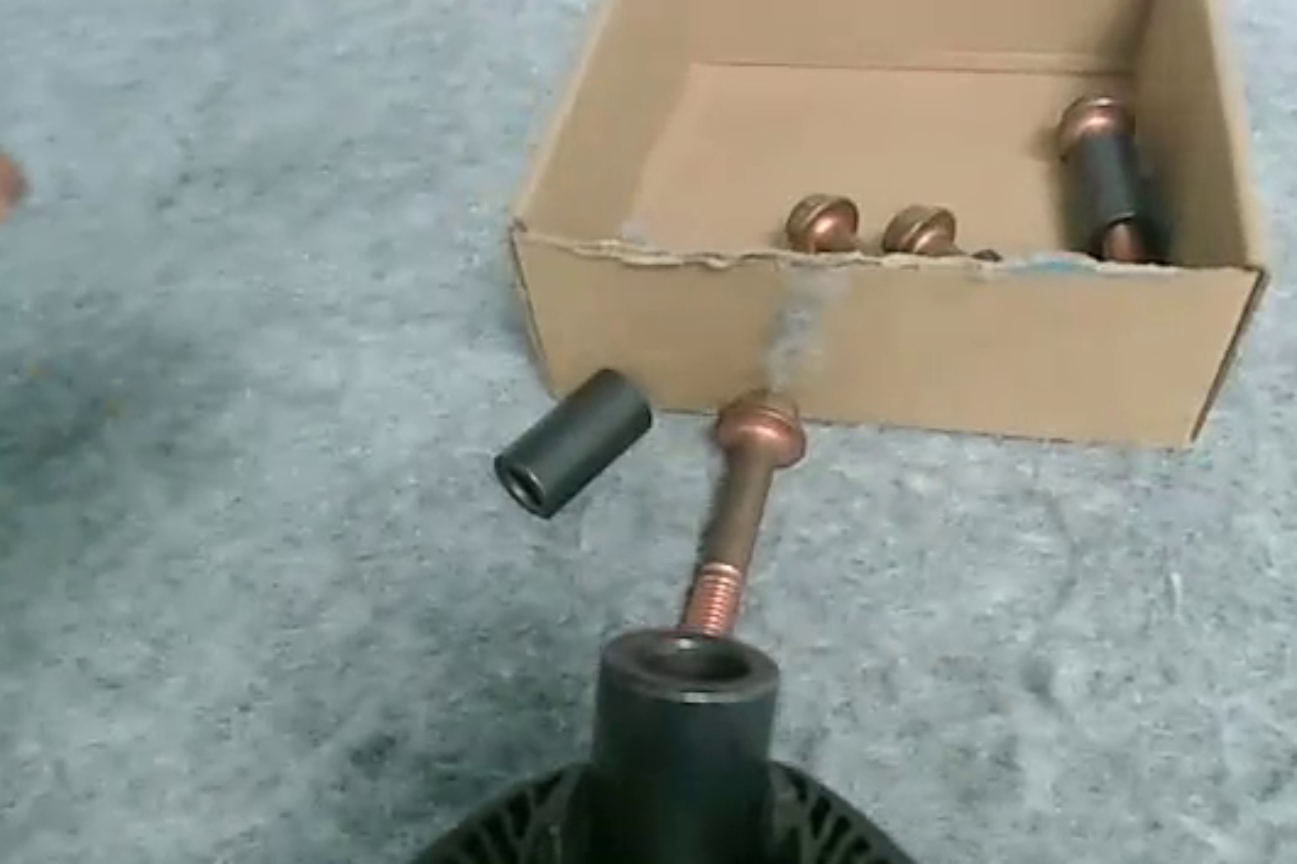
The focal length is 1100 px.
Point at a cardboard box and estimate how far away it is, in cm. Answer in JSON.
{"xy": [713, 108], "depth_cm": 33.6}
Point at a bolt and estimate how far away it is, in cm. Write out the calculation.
Pixel: (823, 223)
Edges: (786, 223), (857, 223)
Apparent size = 857 − 786 = 71 px
Real size ≈ 1.8 cm
Distance from the camera = focal length × real size ÷ apparent size = 1100 × 1.8 ÷ 71 = 27.9 cm
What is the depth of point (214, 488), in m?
0.260
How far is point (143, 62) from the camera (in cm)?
37.8
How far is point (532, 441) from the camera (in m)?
0.243
